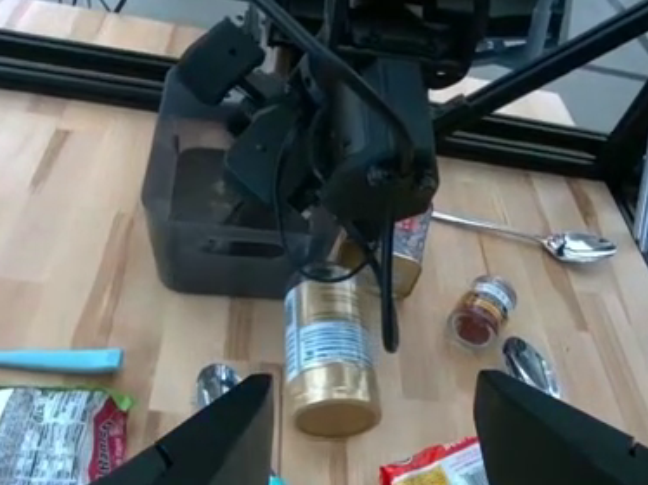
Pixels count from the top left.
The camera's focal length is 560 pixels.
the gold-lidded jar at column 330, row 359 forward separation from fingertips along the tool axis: 21.7 cm
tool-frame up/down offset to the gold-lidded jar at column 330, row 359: 10.0 cm down
